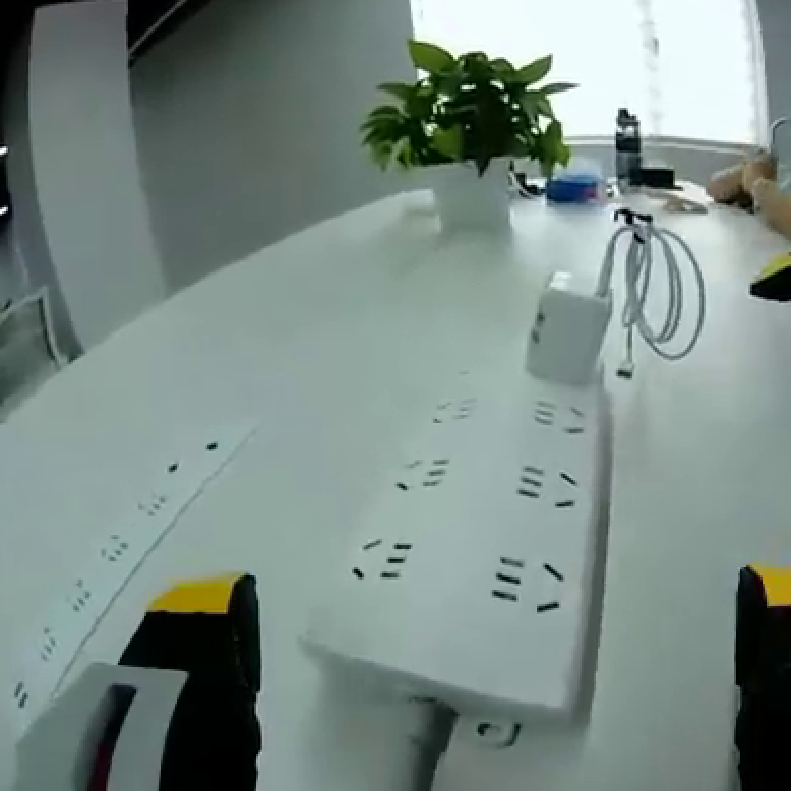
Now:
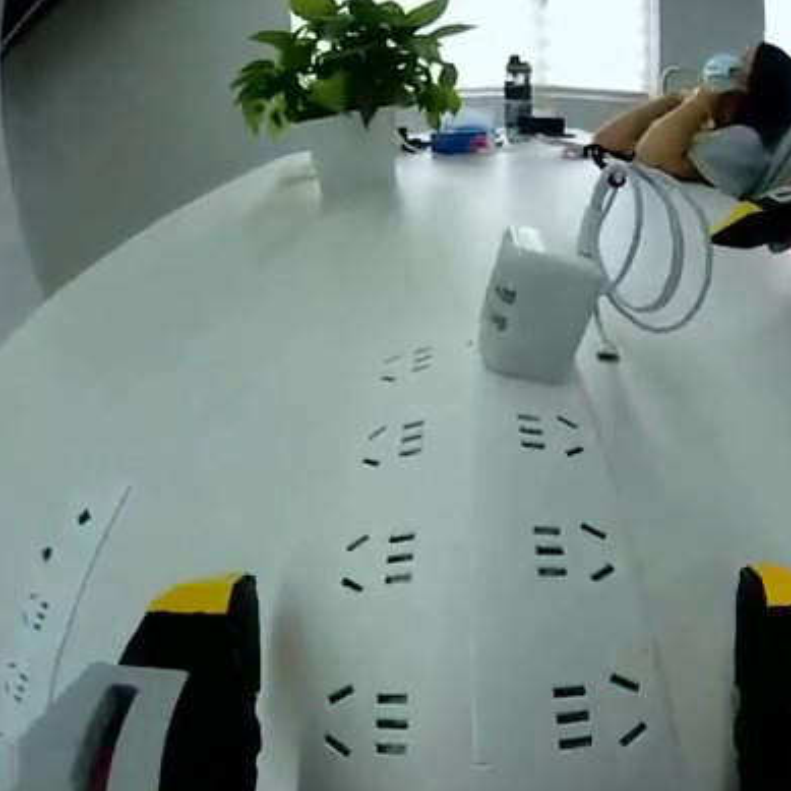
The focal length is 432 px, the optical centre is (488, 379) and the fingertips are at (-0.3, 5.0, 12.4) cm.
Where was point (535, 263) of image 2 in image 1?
[559, 297]
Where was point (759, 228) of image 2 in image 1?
out of view
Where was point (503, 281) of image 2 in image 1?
[541, 310]
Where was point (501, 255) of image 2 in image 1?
[543, 291]
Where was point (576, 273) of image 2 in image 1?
[591, 306]
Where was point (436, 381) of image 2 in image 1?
[490, 395]
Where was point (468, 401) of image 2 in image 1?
[511, 410]
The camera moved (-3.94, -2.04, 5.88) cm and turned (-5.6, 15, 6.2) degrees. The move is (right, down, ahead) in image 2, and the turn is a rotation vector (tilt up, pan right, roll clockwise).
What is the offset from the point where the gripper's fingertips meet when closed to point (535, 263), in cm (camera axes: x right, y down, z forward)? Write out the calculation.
Match in image 1: (559, 297)
Lens distortion: small
Without the rotation = (559, 297) rotated by (5.6, -15, -6.2) degrees = (434, 252)
Shift in x = 434 − 535 = -101 px
Pixels from centre = 434 − 488 = -54 px
Depth = (focal length × move right − pixels from centre × move ahead) / shift = (432 × (-3.94) − (-54) × 5.88) / (-101) = (-1702.08 − (-317.52)) / (-101) = -1384.56 / (-101) = 13.7 cm
Right of the camera = (x − centre x) × depth / focal length = (535 − 488) × 13.7 / 432 = 1.5 cm
Down from the camera = (y − centre y) × depth / focal length = (263 − 379) × 13.7 / 432 = -3.7 cm
Offset = (right, down, depth) − fingertips = (1.5, -3.7, 13.7) − (-0.3, 5.0, 12.4) = (1.8, -8.7, 1.3) cm
If I closed now, would that point be between the fingertips? no
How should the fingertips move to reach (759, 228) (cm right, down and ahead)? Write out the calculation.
Match in image 1: out of view, so can't triangulate
Depth by eye ≈ 23.9 cm
Right of the camera ≈ 18.5 cm
Down from the camera ≈ -10.2 cm
Offset = (right, down, depth) − fingertips = (18.5, -10.2, 23.9) − (-0.3, 5.0, 12.4) = (18.8, -15.2, 11.5) cm
If I closed now, would that point be between the fingertips? no
